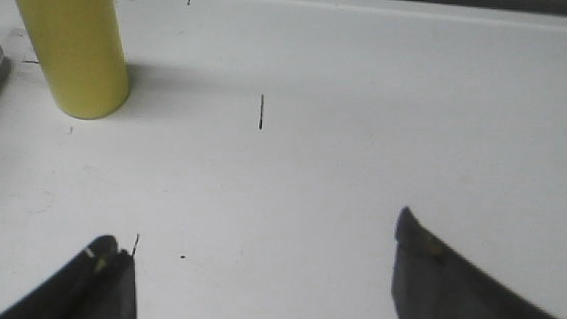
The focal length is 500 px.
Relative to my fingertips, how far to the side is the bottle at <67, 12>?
left: 12.1 cm
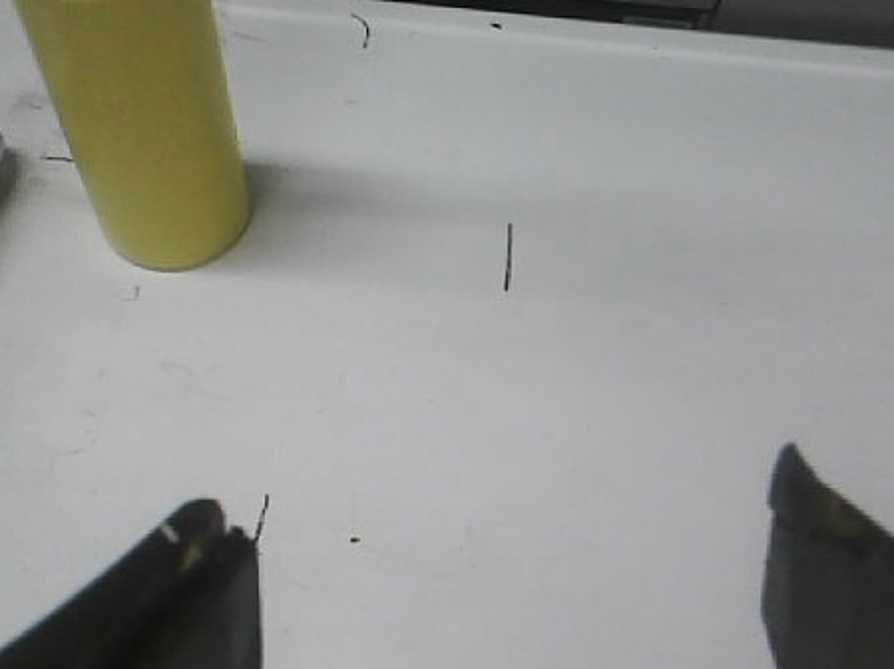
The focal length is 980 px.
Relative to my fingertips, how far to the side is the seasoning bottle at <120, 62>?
left: 12.3 cm
